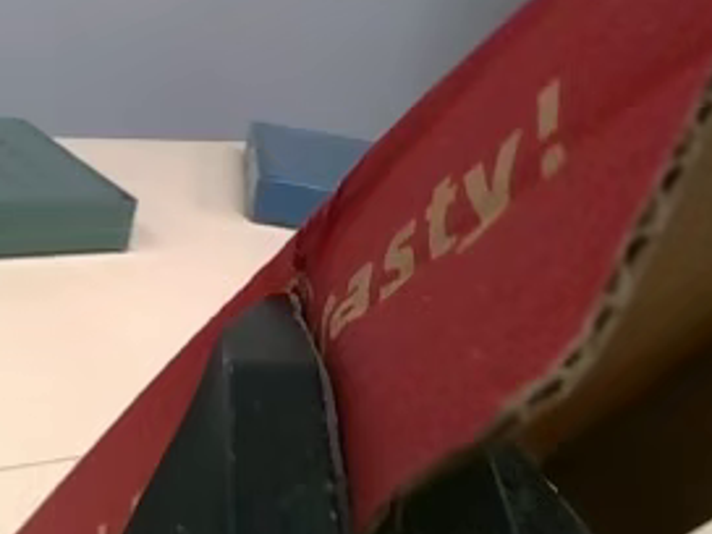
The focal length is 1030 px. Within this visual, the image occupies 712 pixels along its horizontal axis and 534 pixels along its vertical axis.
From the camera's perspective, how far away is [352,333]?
81 millimetres

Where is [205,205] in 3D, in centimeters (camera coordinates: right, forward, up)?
(-9.4, 64.1, 3.8)

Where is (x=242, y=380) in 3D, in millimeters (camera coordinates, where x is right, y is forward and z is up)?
(-8, 73, -8)

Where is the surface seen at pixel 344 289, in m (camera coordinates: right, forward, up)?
(-0.001, 0.085, -0.002)

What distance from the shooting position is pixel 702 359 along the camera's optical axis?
24.4 cm

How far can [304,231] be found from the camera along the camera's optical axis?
10.3cm

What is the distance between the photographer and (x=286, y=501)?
0.217 feet

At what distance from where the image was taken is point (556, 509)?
0.070m

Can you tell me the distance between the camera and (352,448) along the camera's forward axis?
7.3cm

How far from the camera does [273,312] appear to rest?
88 mm

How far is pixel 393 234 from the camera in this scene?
0.269 feet

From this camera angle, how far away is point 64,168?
1.810 ft
